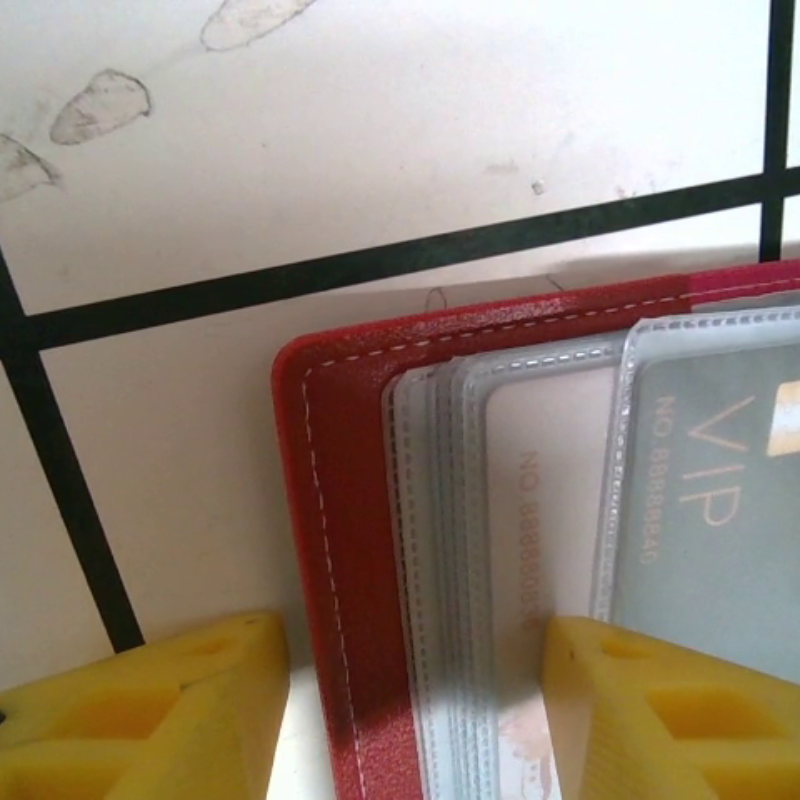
In the left-right direction, how far is the grey credit card marked VIP at pixel column 774, row 502 from the fingers, in millimeters? Answer: right by 53 millimetres
Tell me the up/down offset of the grey credit card marked VIP at pixel column 774, row 502 relative to the end effector's line of sight in the wrist image. (Unit: millimeters) Answer: up by 16 millimetres
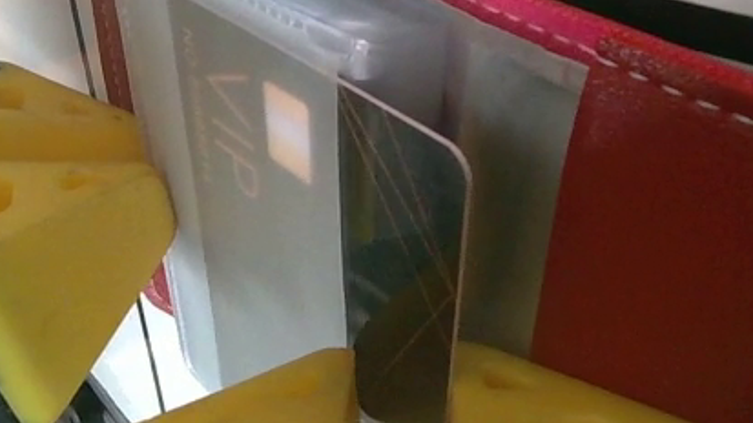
In the left-right direction, how far is the black gold-lined card at pixel column 412, row 274 from the fingers, in millimeters? Answer: right by 1 millimetre
Tell me the up/down offset of the black gold-lined card at pixel column 412, row 274 relative to the end effector's line of sight in the wrist image. (Unit: millimeters) Answer: up by 23 millimetres
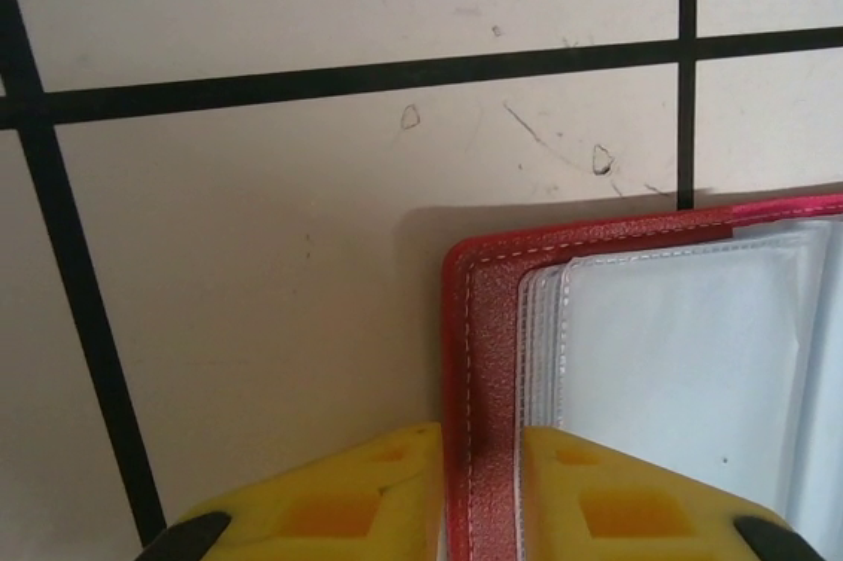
Tell me the up/down offset of the red card holder at pixel column 480, row 325 relative to the end effector's line of sight in the wrist image. (Unit: millimeters) Answer: up by 16 millimetres
